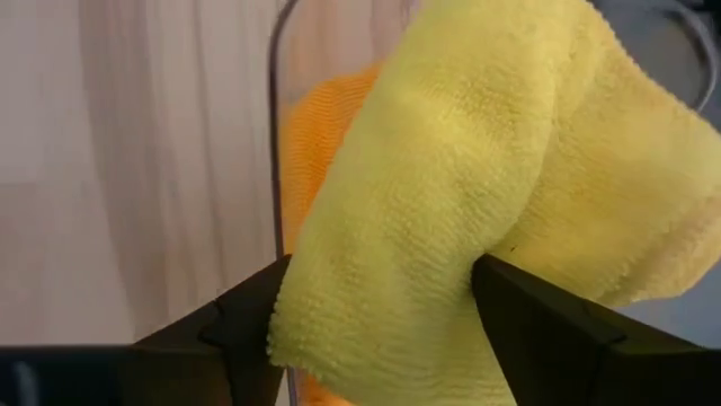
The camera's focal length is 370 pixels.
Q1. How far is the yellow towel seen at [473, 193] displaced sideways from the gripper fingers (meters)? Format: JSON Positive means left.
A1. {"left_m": -0.02}

